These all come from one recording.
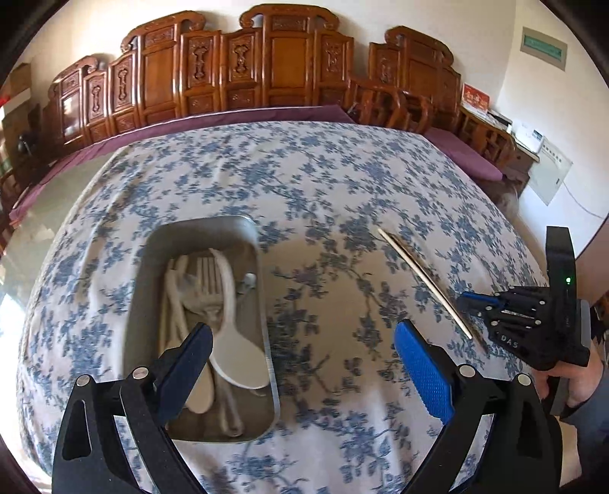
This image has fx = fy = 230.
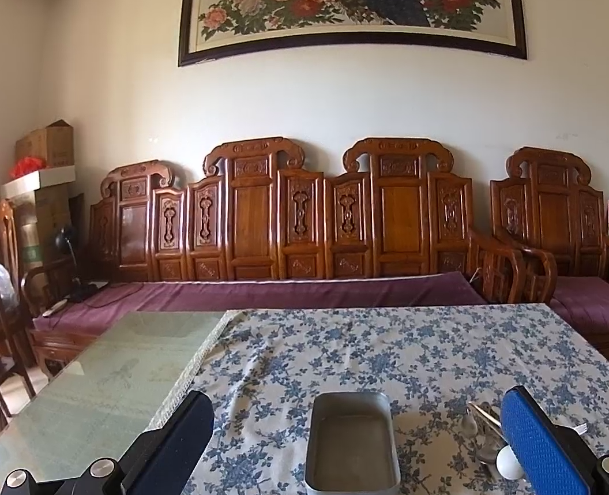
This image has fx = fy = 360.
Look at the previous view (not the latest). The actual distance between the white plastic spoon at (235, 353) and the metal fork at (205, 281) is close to 9.8 centimetres.
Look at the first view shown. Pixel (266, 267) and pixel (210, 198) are 16.2 centimetres apart.
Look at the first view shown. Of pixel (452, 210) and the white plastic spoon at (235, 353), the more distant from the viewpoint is pixel (452, 210).
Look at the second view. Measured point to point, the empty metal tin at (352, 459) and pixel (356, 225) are 127.1 centimetres apart.
